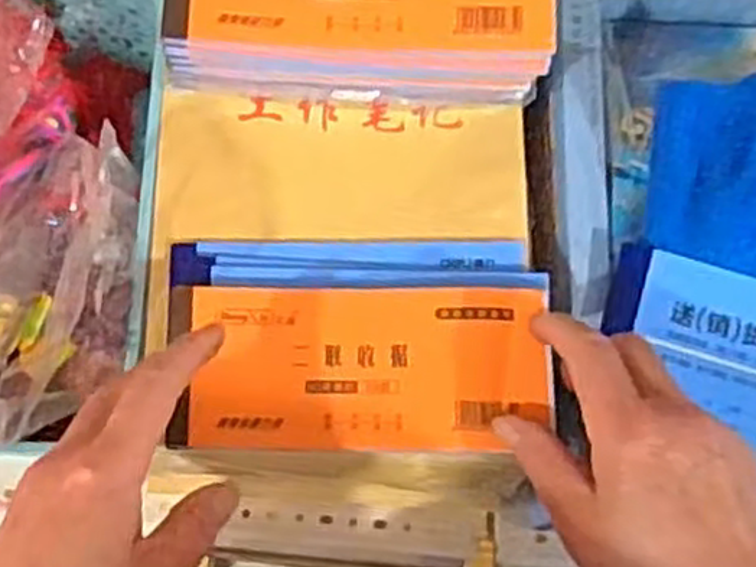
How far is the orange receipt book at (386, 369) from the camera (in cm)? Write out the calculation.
Edge pixels: (194, 381), (552, 379)
True span ≈ 16.3 cm
Span in the image = √((552 − 194)² + (381 − 379)²) = 358 px
Focal length ≈ 1000 px
Depth = focal length × true span / span in the image = 1000 × 16.3 / 358 = 45.5 cm
